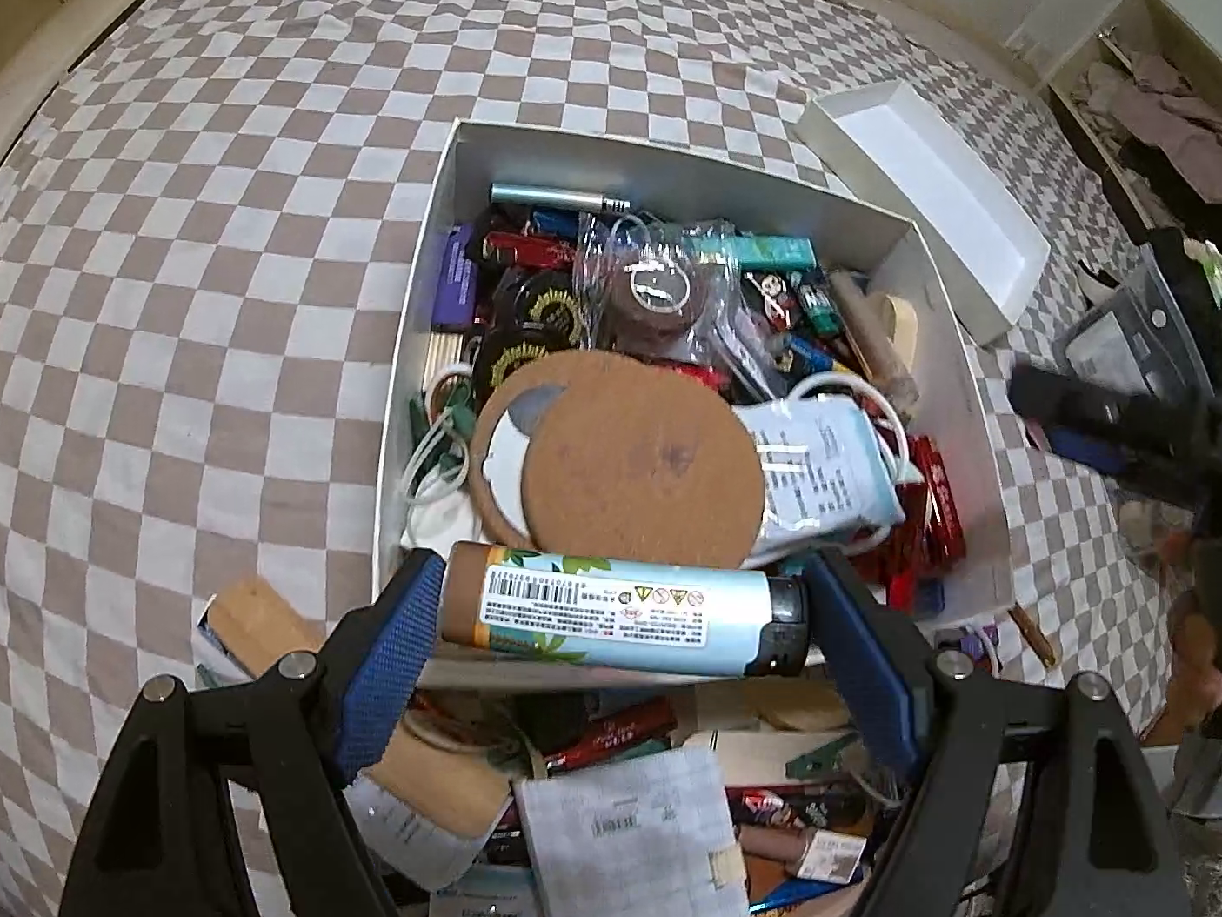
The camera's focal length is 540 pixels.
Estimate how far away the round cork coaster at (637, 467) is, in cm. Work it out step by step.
True size ≈ 9.6 cm
Edges: (527, 454), (762, 476)
Apparent size = √((762 - 527)² + (476 - 454)²) = 236 px
Distance = focal length · true size / apparent size = 540 · 9.6 / 236 = 22.0 cm
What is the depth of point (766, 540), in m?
0.214
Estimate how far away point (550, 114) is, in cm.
41.4
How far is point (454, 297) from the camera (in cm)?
27.5
